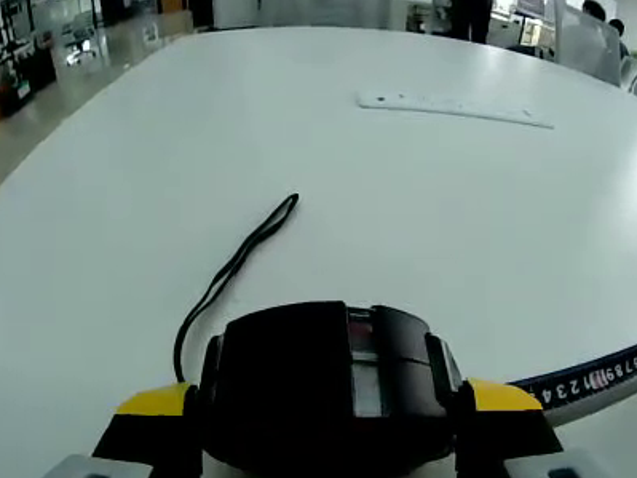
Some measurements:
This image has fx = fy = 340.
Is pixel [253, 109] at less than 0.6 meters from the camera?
yes

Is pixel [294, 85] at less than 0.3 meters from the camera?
no

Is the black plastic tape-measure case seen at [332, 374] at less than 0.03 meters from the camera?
no

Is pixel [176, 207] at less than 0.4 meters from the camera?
yes

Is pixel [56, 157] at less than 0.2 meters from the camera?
no

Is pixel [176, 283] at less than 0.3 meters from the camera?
yes

